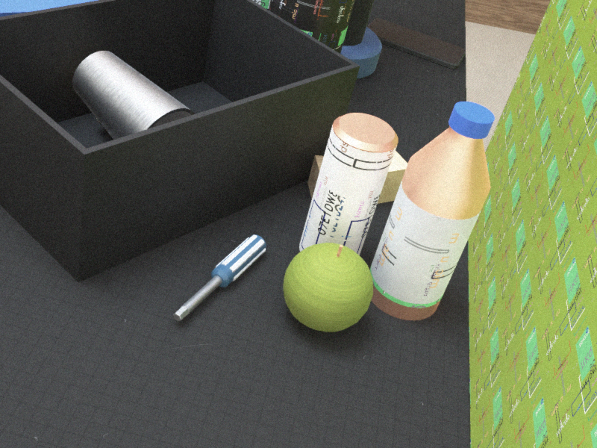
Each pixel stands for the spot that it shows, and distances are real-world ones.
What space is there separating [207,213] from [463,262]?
24.1cm

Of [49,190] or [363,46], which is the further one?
[363,46]

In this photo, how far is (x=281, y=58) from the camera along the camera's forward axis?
77.5cm

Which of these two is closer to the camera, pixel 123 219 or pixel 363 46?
pixel 123 219

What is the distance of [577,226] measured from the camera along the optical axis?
4.105 ft

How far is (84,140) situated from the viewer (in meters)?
0.734

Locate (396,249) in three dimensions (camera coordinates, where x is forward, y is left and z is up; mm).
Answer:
(605, -77, -20)

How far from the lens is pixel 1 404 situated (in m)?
0.495

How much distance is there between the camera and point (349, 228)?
62.8cm

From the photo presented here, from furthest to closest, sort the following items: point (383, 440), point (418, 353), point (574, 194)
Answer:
point (574, 194), point (418, 353), point (383, 440)

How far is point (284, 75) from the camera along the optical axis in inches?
30.72

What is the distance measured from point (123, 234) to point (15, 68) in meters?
0.200

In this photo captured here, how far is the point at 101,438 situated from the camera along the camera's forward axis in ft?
1.609

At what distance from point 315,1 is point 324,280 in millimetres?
344

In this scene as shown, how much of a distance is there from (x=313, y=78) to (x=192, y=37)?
0.203 meters

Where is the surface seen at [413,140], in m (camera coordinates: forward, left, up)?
(0.875, -0.131, 0.096)

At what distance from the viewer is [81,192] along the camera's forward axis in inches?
21.25
